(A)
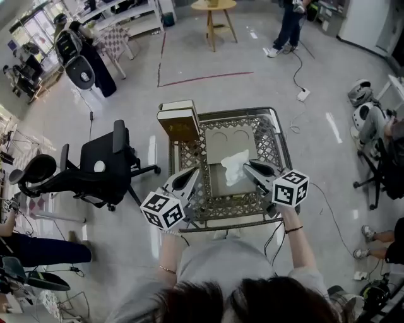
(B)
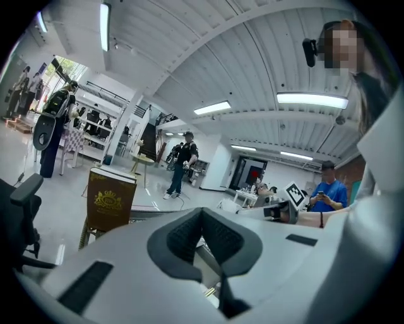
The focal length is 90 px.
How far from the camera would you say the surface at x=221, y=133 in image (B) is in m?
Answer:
4.38 metres
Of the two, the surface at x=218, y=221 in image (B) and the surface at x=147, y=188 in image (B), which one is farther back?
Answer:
the surface at x=147, y=188 in image (B)
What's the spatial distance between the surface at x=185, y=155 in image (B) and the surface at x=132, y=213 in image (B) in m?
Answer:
1.86 metres
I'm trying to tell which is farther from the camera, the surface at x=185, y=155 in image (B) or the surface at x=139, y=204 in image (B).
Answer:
the surface at x=185, y=155 in image (B)
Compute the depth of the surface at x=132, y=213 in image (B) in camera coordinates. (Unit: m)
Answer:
0.39 metres
